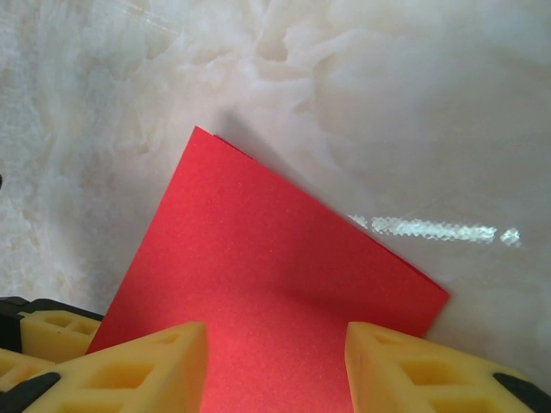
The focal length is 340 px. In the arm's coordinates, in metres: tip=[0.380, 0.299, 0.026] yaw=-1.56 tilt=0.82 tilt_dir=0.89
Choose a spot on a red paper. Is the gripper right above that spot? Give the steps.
Red paper: pixel (242, 254)
Going straight down, the gripper lands at: (298, 329)
Offset right in the image ≈ -0.020 m
Offset up in the image ≈ 0.022 m
Image right, in the arm's axes = (cos(yaw), sin(yaw)) = (cos(-1.56), sin(-1.56)) = (0.011, -1.000)
Image up, in the arm's axes = (-sin(yaw), cos(yaw)) = (1.000, 0.011)
Move = offset right × image right + offset up × image up = -0.020 × (0.011, -1.000) + 0.022 × (1.000, 0.011) = (0.022, 0.020) m
Goal = tip + move = (0.380, 0.299) + (0.022, 0.020) = (0.402, 0.319) m
Length of the move = √(0.022² + 0.020²) = 0.030 m
Lined up (within 0.02 m)? 0.030 ≥ 0.02, so no
